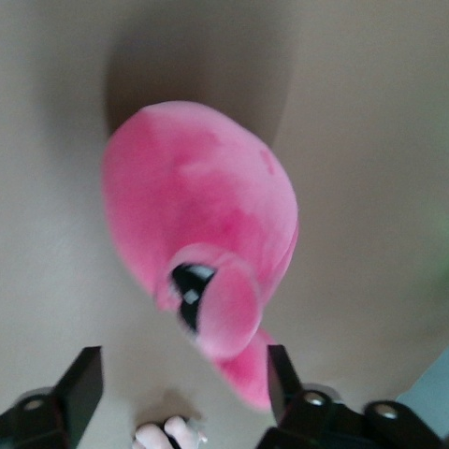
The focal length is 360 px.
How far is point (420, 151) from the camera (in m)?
0.423
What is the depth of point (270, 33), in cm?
29.1
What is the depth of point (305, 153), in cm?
37.8
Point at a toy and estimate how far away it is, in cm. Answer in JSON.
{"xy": [201, 233], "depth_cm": 19.4}
